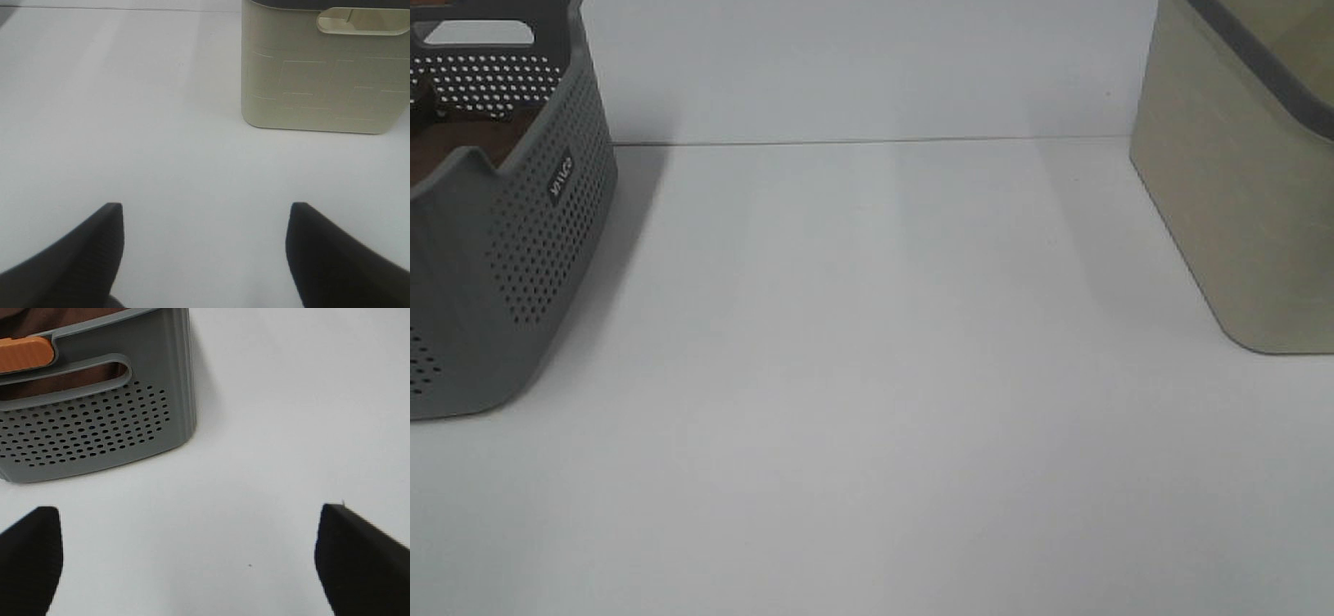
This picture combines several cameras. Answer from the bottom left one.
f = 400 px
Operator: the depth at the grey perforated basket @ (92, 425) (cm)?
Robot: Depth: 36.9 centimeters.
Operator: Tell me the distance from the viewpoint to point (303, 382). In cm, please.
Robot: Depth: 50.1 centimeters.
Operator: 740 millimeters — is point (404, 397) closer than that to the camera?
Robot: Yes.
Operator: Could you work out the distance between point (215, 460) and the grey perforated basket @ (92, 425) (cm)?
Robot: roughly 14.0 centimeters
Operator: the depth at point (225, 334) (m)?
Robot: Looks like 0.567 meters.
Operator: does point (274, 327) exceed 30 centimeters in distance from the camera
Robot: Yes.
